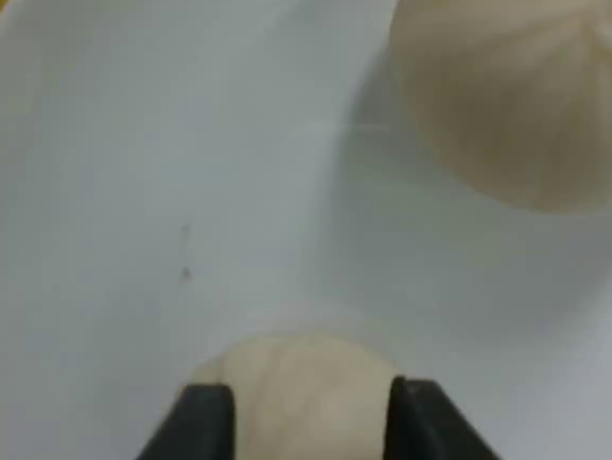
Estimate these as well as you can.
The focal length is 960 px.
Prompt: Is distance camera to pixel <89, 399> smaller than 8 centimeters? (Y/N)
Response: N

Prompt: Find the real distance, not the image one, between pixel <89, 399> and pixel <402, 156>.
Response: 70 millimeters

